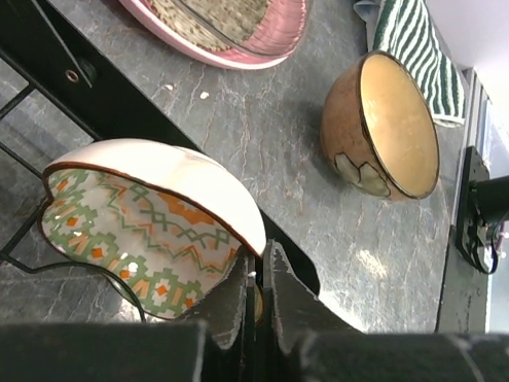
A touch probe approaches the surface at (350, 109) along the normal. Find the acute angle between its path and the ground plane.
6 deg.
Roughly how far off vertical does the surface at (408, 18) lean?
50 deg.
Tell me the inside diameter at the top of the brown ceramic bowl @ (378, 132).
12.4 centimetres.
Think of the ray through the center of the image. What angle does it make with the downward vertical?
44 deg.
